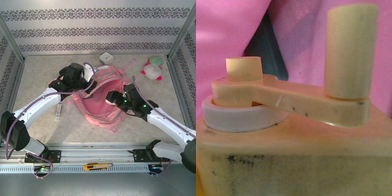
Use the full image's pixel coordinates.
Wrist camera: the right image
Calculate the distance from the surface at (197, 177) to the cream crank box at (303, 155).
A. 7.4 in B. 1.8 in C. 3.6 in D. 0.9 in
B
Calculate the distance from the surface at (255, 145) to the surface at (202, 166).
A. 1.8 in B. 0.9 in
B
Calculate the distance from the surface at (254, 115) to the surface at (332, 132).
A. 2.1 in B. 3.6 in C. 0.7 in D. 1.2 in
D
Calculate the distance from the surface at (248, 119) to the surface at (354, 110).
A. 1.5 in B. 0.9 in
A
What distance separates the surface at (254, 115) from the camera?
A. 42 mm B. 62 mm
B
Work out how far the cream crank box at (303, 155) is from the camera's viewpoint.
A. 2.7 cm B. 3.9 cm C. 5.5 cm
C
